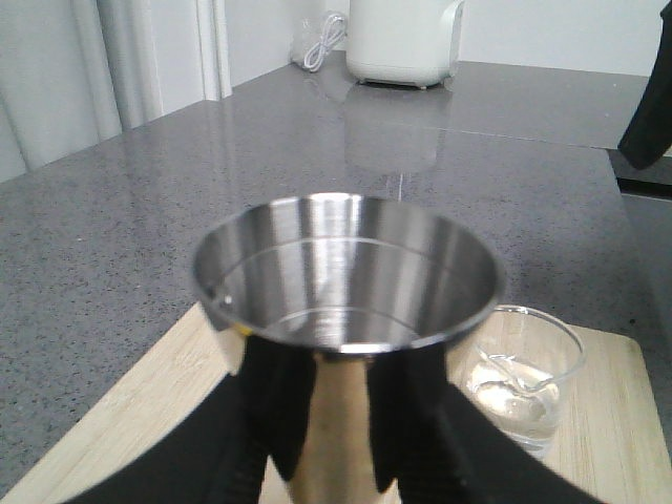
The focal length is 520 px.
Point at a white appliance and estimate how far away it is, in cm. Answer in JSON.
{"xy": [402, 41], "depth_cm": 94.3}
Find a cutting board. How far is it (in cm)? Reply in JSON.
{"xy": [610, 450], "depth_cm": 25.4}
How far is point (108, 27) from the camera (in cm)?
68.0
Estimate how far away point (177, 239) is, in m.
0.459
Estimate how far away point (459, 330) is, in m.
0.060
